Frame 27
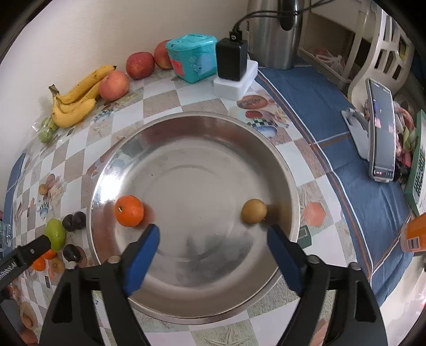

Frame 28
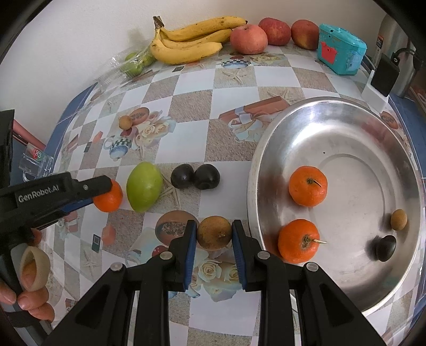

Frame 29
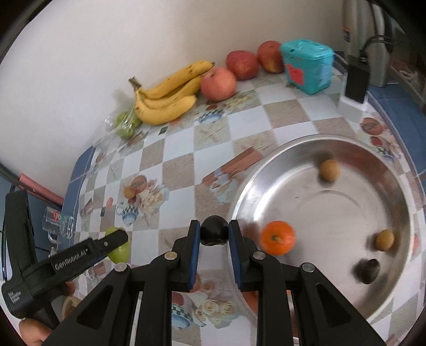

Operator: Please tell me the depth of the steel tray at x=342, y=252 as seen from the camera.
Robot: 127 mm
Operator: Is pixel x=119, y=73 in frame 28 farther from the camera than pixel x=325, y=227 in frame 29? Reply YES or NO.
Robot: YES
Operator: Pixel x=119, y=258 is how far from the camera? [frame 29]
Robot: 160 mm
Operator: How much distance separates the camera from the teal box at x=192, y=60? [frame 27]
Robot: 225 mm
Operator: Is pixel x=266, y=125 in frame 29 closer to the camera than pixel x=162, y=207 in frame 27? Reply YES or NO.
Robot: NO
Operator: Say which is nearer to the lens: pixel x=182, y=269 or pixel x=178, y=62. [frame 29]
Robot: pixel x=182, y=269
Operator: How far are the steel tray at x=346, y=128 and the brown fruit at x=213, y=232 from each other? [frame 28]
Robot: 197 mm
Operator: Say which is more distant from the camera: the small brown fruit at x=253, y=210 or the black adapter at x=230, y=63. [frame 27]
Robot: the black adapter
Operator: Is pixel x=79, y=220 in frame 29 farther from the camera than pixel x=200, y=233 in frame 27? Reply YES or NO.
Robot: YES
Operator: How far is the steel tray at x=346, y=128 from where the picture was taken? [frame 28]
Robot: 143 mm
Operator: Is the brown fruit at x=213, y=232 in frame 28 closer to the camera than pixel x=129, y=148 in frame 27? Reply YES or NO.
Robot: YES
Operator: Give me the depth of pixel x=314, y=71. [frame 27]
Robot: 283 mm
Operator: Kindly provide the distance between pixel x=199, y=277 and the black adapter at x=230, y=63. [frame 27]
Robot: 278 mm
